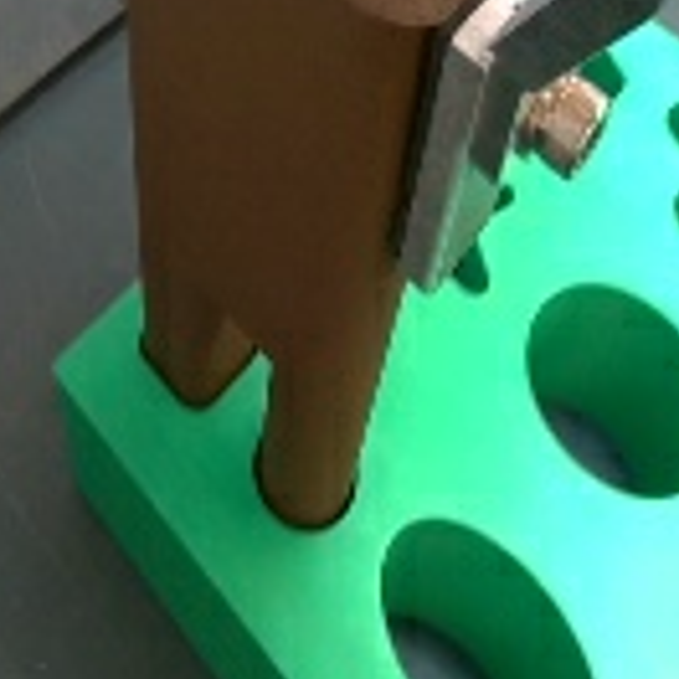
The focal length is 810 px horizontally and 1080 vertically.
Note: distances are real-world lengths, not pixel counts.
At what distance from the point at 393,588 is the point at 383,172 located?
0.399 ft

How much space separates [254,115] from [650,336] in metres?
0.160

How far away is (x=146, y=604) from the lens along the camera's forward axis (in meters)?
0.238

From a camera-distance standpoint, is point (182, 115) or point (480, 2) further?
point (182, 115)

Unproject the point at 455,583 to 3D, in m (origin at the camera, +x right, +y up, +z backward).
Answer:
(0.030, -0.048, -0.225)

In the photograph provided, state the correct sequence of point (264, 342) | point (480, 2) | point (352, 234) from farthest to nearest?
point (264, 342)
point (352, 234)
point (480, 2)

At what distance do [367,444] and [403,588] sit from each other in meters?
0.036

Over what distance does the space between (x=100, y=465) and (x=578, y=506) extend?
0.125 metres

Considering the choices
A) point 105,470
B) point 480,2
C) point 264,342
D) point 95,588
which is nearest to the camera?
point 480,2

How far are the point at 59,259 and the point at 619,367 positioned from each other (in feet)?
0.634

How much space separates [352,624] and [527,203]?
0.121 m

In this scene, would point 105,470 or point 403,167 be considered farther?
point 105,470

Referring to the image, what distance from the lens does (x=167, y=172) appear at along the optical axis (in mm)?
164

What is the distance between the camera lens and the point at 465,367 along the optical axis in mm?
230

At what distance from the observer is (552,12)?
4.02 inches

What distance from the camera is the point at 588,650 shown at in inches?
7.84

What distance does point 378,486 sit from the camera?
20.9 cm

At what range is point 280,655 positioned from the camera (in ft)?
0.606

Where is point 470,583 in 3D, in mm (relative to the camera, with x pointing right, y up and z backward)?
(34, -48, -223)

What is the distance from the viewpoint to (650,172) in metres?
0.274

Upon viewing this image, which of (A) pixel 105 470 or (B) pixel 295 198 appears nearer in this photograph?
(B) pixel 295 198

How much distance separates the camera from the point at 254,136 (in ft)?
0.455

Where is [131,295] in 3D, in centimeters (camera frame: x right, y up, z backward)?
(-5.8, 0.9, -22.1)
